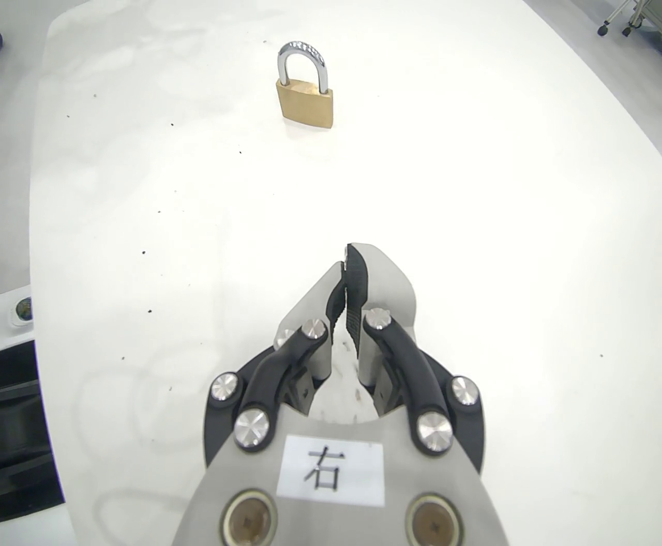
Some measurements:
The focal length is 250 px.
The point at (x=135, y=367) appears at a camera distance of 15.2 centimeters.
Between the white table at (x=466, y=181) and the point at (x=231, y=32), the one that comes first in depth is the white table at (x=466, y=181).
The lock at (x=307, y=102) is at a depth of 19.5 centimeters.
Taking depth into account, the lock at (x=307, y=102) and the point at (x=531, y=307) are 22.3 centimeters apart.
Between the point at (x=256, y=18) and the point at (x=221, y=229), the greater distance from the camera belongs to the point at (x=256, y=18).
